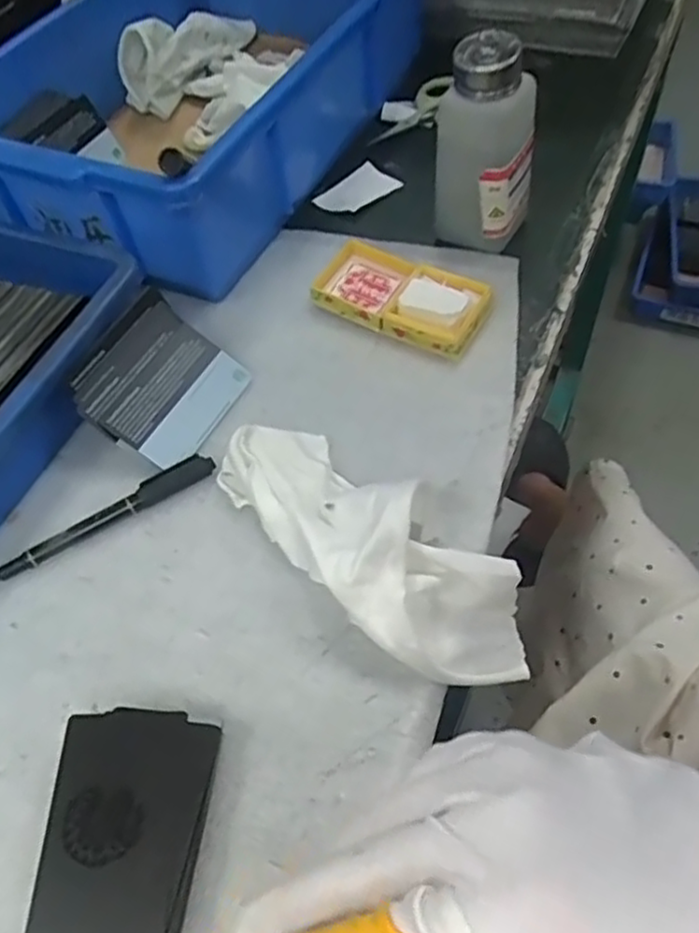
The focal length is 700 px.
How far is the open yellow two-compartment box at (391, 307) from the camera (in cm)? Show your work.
Edge pixels: (322, 270), (480, 325)
True span ~ 11.0 cm
Span in pixels = sqrt((480 - 322)**2 + (325 - 270)**2) = 167 px
Distance = focal length * true span / span in pixels = 700 * 11.0 / 167 = 46.1 cm
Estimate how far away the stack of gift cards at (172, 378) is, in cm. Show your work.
Edge pixels: (201, 334), (117, 443)
True span ~ 8.0 cm
Span in pixels = sqrt((201 - 117)**2 + (443 - 334)**2) = 138 px
Distance = focal length * true span / span in pixels = 700 * 8.0 / 138 = 40.6 cm
